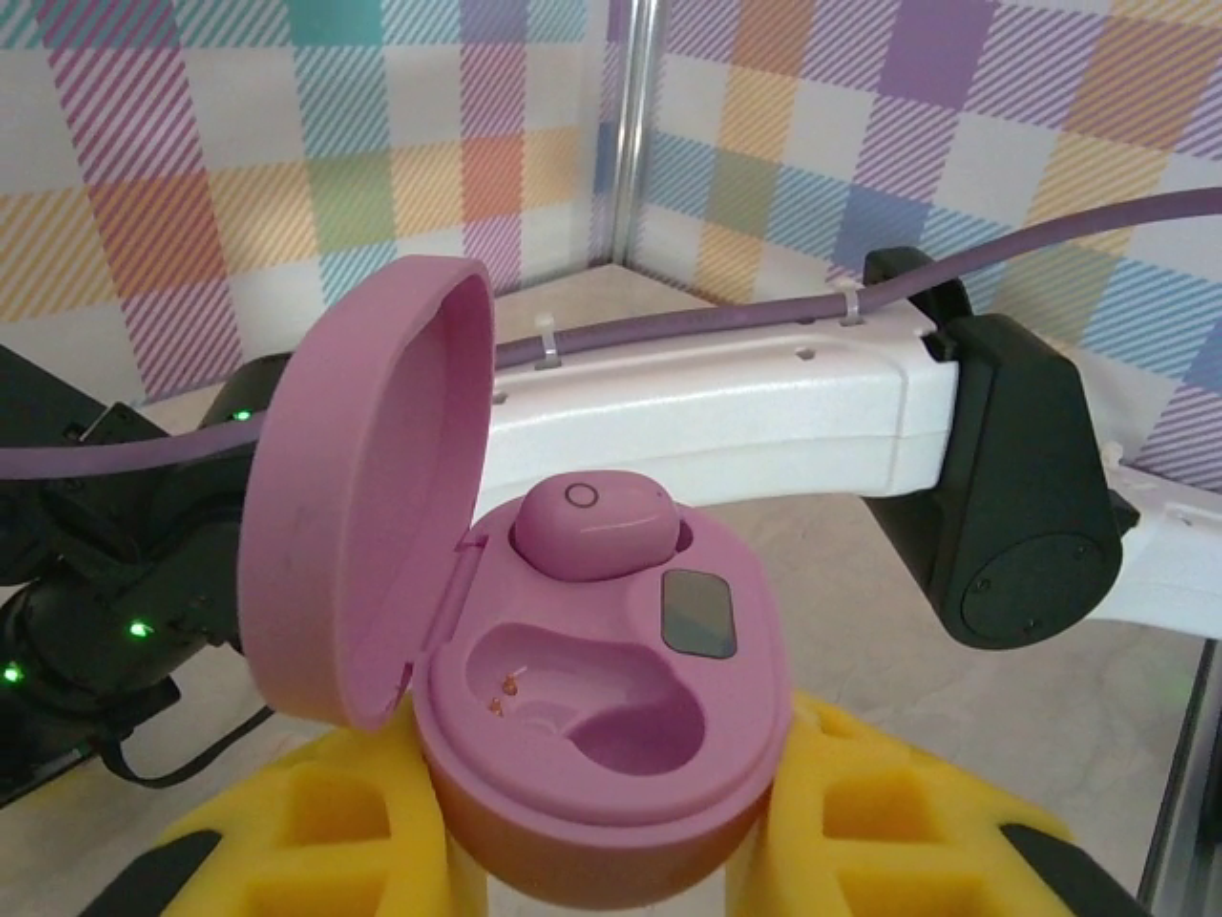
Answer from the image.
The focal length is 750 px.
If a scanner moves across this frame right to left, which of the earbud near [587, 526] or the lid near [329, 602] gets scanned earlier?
The earbud.
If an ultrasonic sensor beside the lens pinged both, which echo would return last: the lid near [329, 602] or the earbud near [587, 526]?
The earbud.
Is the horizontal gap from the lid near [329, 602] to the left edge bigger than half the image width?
No.
